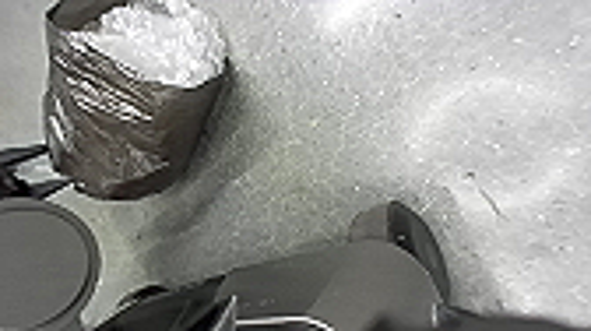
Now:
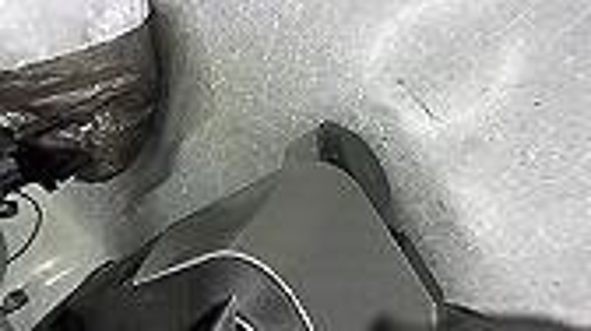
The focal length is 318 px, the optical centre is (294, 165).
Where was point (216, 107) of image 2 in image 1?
[284, 164]
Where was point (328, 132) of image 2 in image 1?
[397, 212]
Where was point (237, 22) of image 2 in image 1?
[320, 95]
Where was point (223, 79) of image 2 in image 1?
[296, 140]
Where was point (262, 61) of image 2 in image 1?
[336, 132]
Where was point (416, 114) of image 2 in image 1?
[483, 209]
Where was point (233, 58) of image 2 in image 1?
[311, 124]
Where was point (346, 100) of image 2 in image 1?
[413, 182]
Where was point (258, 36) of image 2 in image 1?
[337, 110]
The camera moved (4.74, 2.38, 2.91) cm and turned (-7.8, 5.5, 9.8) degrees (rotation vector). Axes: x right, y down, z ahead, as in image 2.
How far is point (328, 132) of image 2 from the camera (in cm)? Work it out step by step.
In image 1: (397, 212)
Lens distortion: small
With the camera's turn undone = (397, 212) rotated by (7.8, -5.5, -9.8) degrees = (366, 153)
Shift in x = 366 - 328 = 38 px
Pixels from centre = 366 - 294 = 72 px
Depth = (focal length · move right - pixels from centre · move ahead) / shift = (318 · 4.74 - 72 · 2.91) / 38 = (1507.32 - 209.52) / 38 = 1297.8 / 38 = 34.2 cm
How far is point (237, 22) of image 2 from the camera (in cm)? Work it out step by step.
In image 1: (320, 95)
Lens distortion: small
With the camera's turn undone = (320, 95) rotated by (7.8, -5.5, -9.8) degrees = (273, 47)
Shift in x = 273 - 237 = 36 px
Pixels from centre = 273 - 294 = -21 px
Depth = (focal length · move right - pixels from centre · move ahead) / shift = (318 · 4.74 - (-21) · 2.91) / 36 = (1507.32 - (-61.11)) / 36 = 1568.43 / 36 = 43.6 cm
